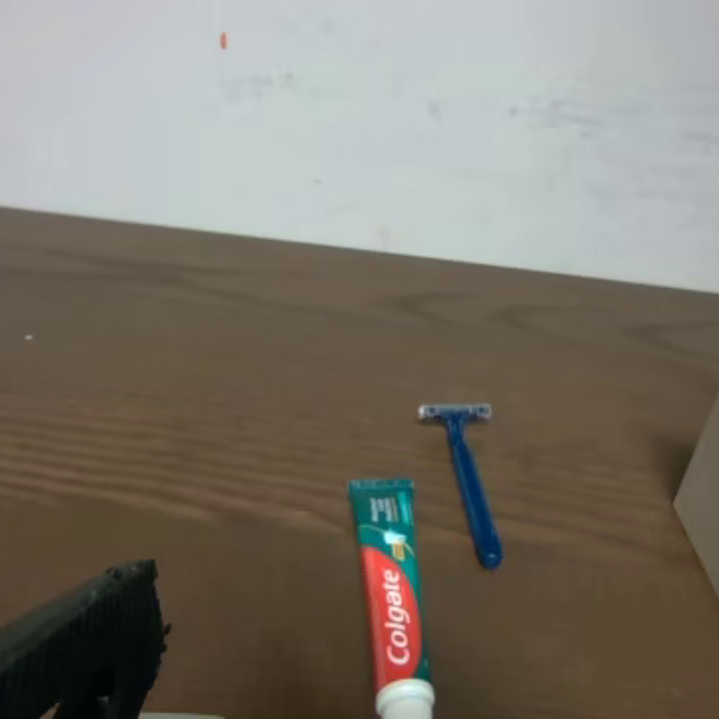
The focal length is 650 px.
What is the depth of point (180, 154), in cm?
57.3
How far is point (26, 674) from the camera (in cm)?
6.7
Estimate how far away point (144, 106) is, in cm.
55.1
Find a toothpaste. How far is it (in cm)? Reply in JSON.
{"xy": [380, 496], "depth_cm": 33.3}
